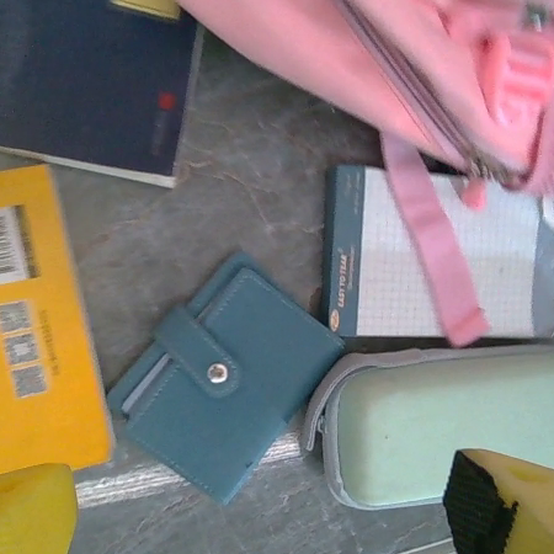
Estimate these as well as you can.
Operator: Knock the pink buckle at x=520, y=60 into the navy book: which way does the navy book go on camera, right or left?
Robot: left
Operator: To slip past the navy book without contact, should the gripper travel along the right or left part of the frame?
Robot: right
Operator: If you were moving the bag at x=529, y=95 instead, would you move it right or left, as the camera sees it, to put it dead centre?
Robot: left
